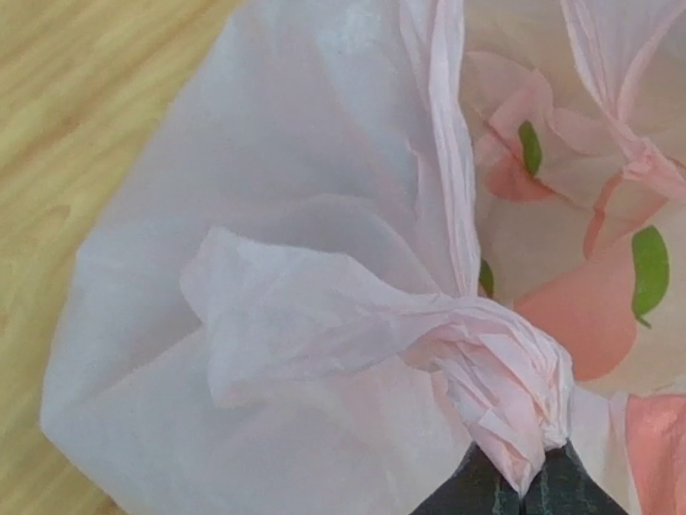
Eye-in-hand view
[request] For this photo, is pixel [20, 129] or pixel [531, 427] closer to the camera?
[reply] pixel [531, 427]
[request] Identify whichever of pixel [86, 172] and pixel [554, 483] lies farther from the camera.
[reply] pixel [86, 172]
[request] How far apart, point to point, are pixel [86, 172] and pixel [531, 427] (millimeters)?
[reply] roughly 364 millimetres
[request] Tell me how far into the scene pixel [479, 455] sits, measured from the camera. Measure in millimeters.
[reply] roughly 114 millimetres
[request] How far away from the viewer does pixel [147, 59] sit (millimeters)?
[reply] roughly 460 millimetres
[request] How far from pixel [127, 106] is pixel [20, 129] (millimeters)?
[reply] roughly 50 millimetres
[request] I'm wondering how far pixel [554, 483] is from pixel [147, 59]. Measure in millimeters.
[reply] roughly 402 millimetres
